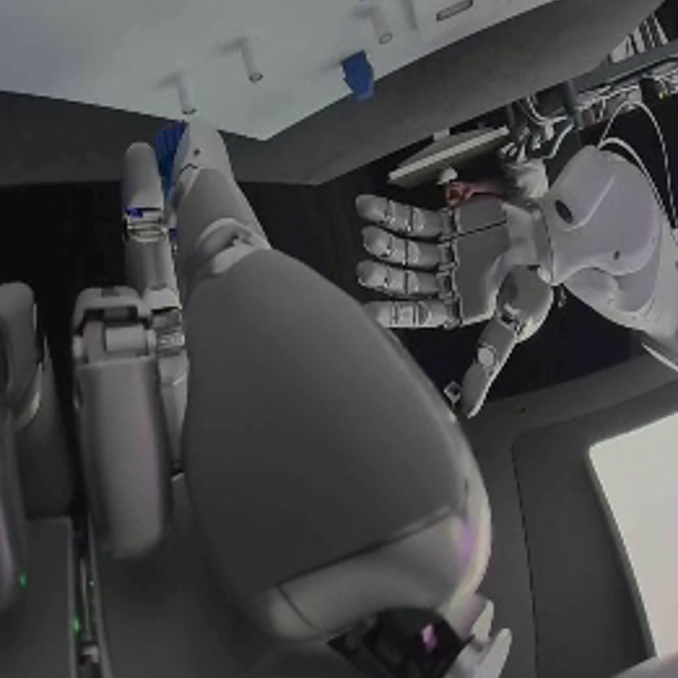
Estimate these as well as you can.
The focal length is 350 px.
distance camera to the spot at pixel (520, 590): 71.6 inches
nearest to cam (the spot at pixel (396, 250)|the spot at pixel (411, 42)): the spot at pixel (411, 42)
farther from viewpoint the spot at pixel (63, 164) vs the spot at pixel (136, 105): the spot at pixel (63, 164)
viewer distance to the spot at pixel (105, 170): 8.8 inches
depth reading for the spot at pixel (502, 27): 9.5 inches
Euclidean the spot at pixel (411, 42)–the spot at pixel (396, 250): 5.3 inches
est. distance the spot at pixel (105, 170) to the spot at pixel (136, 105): 4.0 inches
